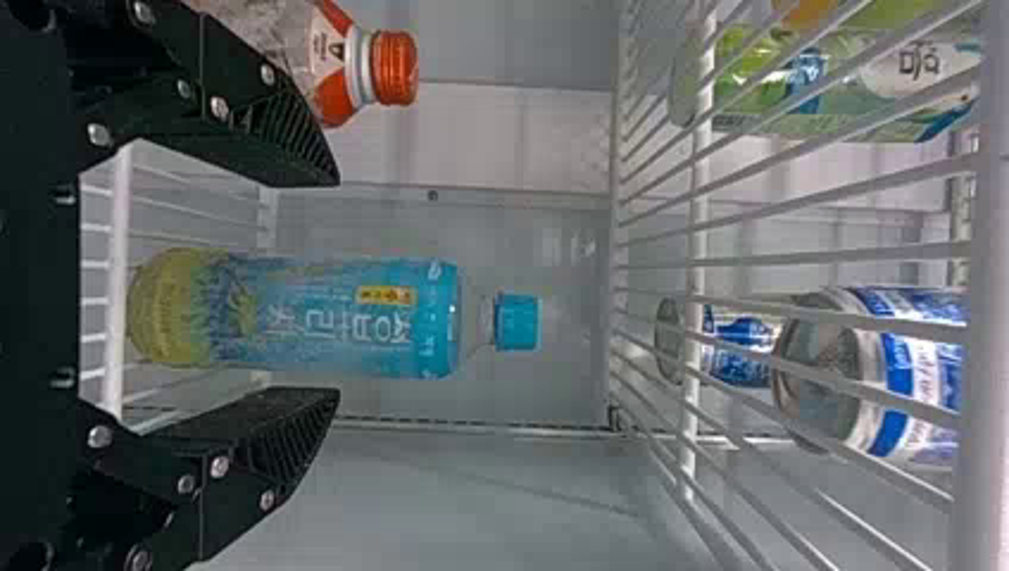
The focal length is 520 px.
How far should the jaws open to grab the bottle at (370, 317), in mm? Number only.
57
